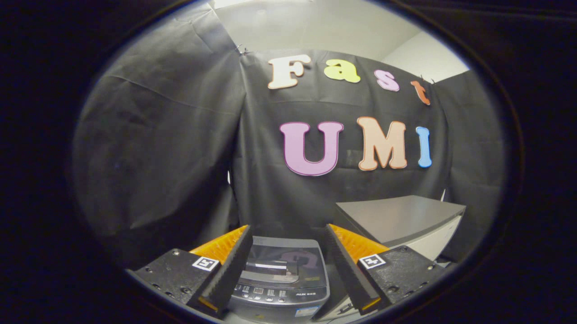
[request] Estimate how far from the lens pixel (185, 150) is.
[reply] About 379 mm
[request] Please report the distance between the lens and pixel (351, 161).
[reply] About 601 mm
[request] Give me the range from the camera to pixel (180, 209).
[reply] About 337 mm
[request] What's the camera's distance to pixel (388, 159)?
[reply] About 594 mm
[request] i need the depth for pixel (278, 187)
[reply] About 615 mm
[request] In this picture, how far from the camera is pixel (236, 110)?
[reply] About 598 mm
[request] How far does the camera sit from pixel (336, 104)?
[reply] About 620 mm
